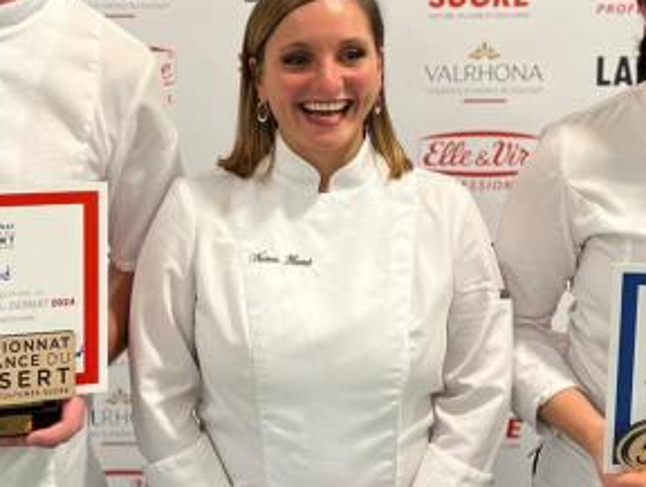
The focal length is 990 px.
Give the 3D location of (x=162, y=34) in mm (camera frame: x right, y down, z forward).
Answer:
(-401, -521, 2414)

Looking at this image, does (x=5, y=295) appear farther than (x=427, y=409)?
No

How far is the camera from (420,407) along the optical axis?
166cm

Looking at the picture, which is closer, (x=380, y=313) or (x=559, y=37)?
(x=380, y=313)

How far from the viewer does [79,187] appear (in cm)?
141

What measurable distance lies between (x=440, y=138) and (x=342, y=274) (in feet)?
3.37

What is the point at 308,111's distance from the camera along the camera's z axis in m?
1.55

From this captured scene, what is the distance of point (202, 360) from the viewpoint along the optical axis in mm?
1608

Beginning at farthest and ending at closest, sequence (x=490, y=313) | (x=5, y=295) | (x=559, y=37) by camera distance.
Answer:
(x=559, y=37), (x=490, y=313), (x=5, y=295)

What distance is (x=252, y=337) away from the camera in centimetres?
157

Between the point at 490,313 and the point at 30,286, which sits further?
the point at 490,313

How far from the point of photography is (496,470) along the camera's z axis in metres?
2.72

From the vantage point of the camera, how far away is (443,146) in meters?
2.53

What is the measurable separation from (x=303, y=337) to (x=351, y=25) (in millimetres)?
494

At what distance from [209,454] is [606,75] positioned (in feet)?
4.77

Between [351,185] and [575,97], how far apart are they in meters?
1.10

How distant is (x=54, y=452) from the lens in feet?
5.25

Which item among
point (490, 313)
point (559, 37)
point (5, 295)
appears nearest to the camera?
point (5, 295)

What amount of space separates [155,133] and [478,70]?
1.10m

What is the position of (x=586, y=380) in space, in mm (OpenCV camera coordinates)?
(441, 226, 1713)

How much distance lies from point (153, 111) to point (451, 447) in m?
0.74

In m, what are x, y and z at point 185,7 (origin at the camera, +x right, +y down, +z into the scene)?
(-0.34, -0.59, 2.40)

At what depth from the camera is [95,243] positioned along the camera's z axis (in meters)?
1.43
